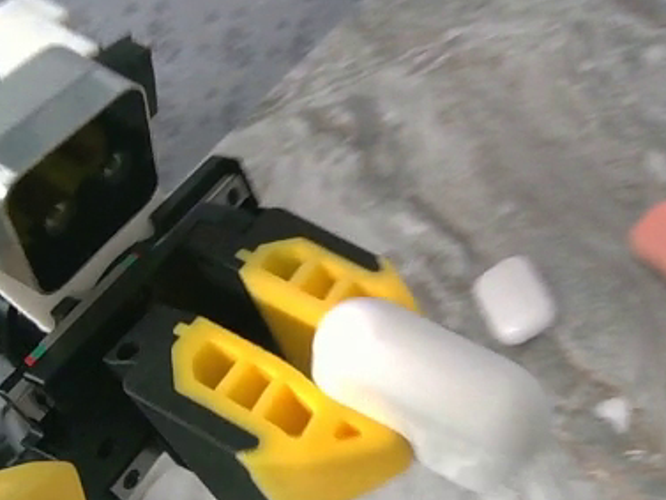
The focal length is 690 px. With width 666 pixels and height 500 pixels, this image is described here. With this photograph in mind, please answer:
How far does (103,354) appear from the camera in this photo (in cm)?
19.3

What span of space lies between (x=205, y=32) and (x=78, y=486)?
2.372 ft

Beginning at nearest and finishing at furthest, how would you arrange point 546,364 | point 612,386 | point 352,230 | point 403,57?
point 612,386 < point 546,364 < point 352,230 < point 403,57

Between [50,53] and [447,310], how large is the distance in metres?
0.37

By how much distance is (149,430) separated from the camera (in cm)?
21.3

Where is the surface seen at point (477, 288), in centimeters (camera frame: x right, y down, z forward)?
(9.9, 2.7, 46.5)

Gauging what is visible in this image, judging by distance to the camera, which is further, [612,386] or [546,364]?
[546,364]

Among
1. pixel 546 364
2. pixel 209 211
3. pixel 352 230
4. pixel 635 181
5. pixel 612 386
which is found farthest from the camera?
pixel 352 230

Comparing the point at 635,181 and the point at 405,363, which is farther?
the point at 635,181

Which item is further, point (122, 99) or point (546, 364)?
point (546, 364)

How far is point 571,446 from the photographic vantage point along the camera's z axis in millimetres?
394

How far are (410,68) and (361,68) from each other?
64mm

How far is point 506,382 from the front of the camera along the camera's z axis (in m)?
0.15

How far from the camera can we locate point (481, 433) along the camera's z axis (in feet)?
0.47

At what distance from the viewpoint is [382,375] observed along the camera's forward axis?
0.15 meters

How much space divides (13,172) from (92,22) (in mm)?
623

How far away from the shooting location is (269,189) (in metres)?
0.68

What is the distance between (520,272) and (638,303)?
78 mm

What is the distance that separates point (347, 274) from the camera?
19.1cm

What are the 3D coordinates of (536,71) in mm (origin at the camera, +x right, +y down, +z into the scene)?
(172, -152, 565)

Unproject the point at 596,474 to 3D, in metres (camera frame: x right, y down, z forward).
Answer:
(0.149, 0.127, 0.378)

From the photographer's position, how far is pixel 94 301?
195 mm
